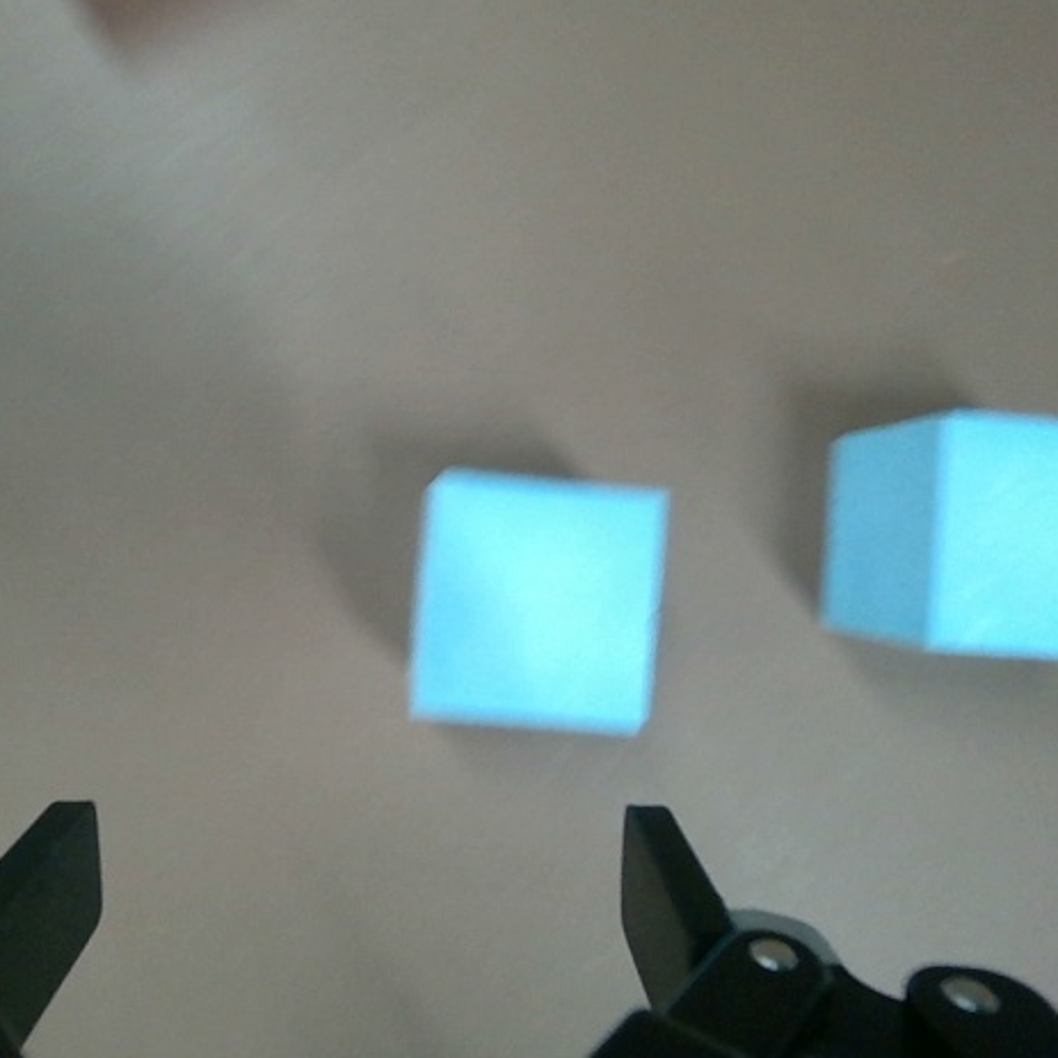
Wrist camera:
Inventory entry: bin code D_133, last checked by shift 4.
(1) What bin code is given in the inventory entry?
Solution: D_133
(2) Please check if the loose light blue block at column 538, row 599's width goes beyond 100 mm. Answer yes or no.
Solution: no
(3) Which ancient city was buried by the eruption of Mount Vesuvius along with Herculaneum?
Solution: Pompeii
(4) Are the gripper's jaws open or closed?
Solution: Open
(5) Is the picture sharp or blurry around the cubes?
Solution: Blurry
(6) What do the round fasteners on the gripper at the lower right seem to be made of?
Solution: Metal
